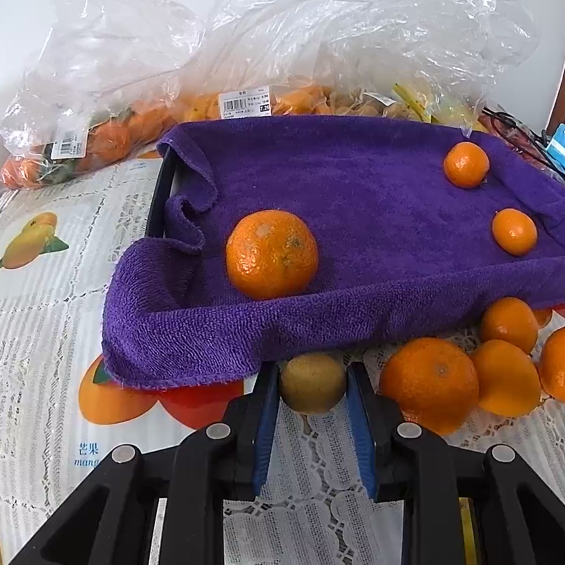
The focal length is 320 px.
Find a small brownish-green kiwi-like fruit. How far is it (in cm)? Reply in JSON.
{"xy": [312, 381], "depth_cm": 10.7}
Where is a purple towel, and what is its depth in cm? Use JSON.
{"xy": [369, 222], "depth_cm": 20.2}
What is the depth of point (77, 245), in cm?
17.3
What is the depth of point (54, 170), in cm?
20.7
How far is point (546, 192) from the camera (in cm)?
22.5
